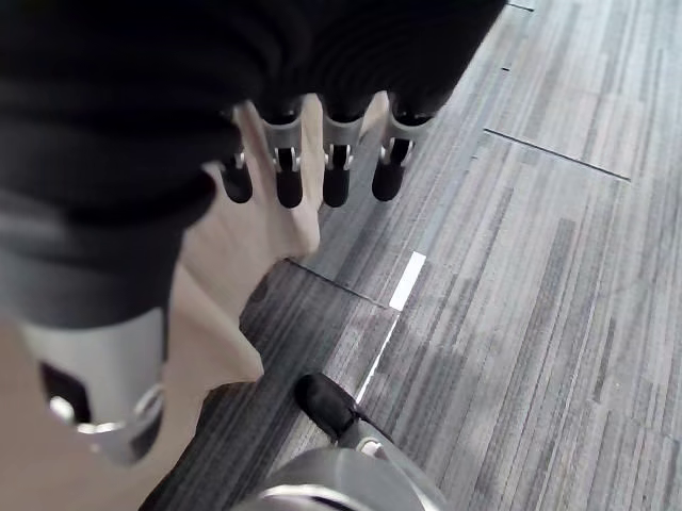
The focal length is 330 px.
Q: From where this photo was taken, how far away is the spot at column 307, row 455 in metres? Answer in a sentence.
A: Its depth is about 0.209 metres.
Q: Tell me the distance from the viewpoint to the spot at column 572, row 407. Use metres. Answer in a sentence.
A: It's 0.512 metres away.
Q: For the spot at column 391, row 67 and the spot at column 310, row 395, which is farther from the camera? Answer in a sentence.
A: The more distant is the spot at column 310, row 395.
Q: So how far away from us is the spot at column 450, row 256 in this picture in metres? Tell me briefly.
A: About 0.610 metres.
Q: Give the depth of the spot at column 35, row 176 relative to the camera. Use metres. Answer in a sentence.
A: It's 0.046 metres away.
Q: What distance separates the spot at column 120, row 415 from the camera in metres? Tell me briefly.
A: 0.079 metres, roughly.
